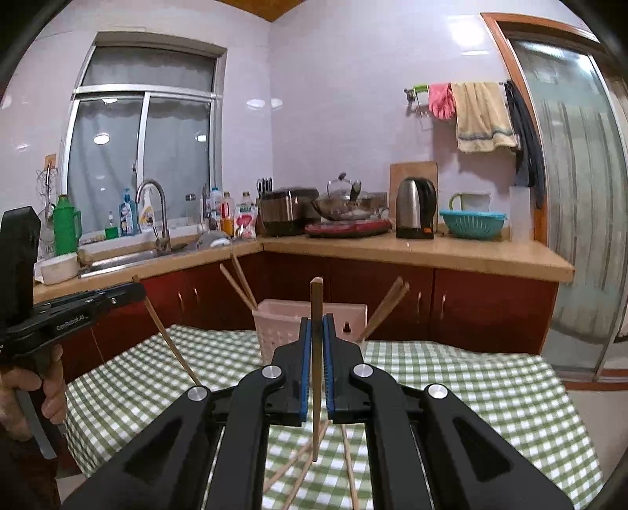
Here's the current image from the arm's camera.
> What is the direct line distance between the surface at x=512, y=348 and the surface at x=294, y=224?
101.0 centimeters.
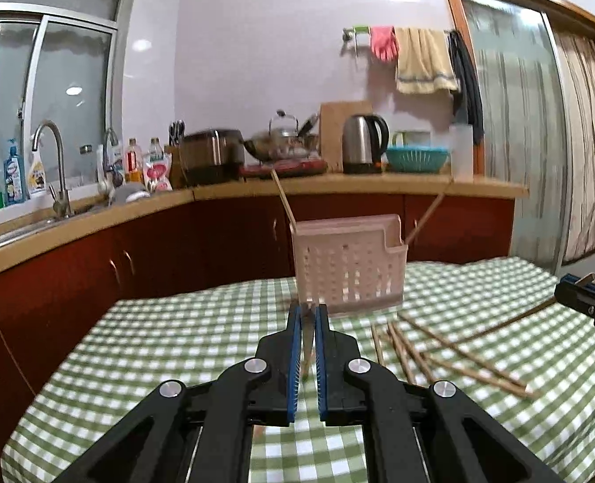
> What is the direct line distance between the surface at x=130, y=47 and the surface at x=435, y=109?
167.7 centimeters.
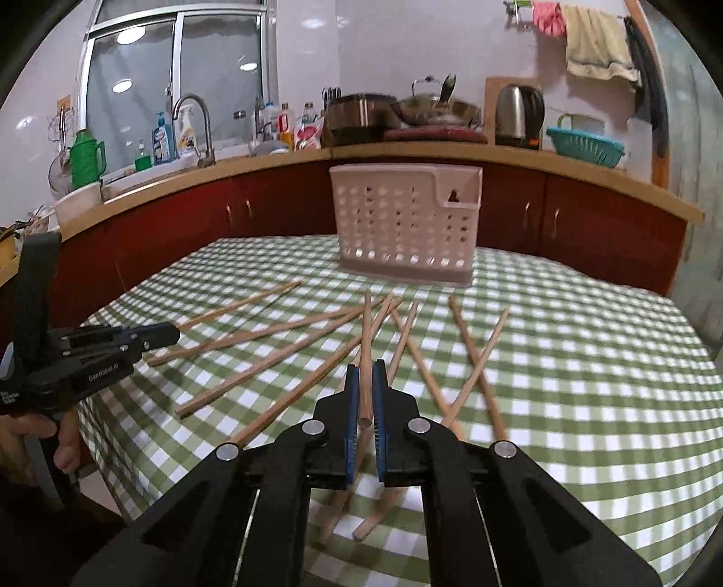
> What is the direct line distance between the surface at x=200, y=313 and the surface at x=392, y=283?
25.5 centimeters.
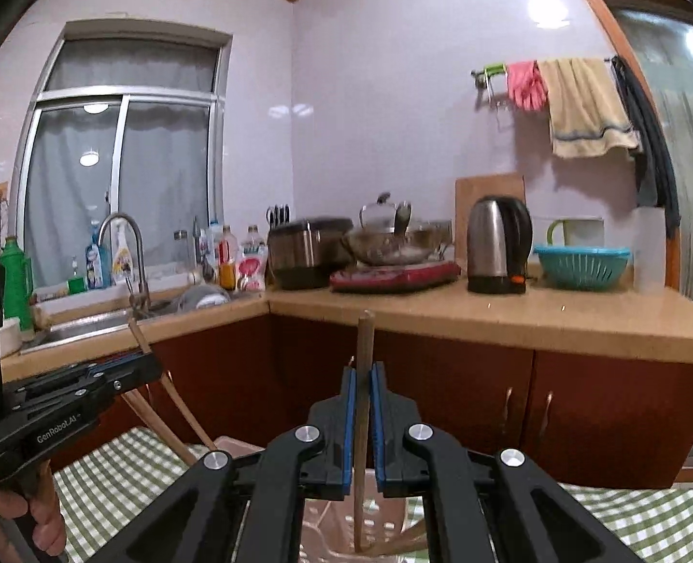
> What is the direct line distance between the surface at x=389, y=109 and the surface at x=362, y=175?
33.0 centimeters.
